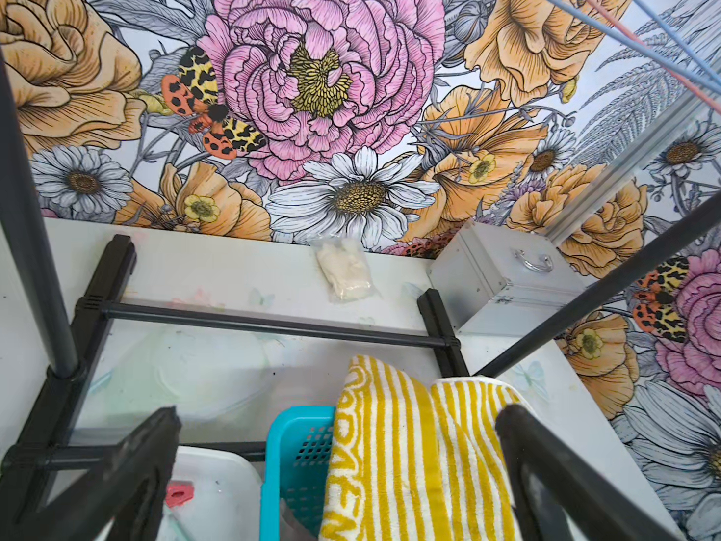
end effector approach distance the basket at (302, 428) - 167 millimetres
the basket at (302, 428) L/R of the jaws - left
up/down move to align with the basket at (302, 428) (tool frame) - down: 238 millimetres
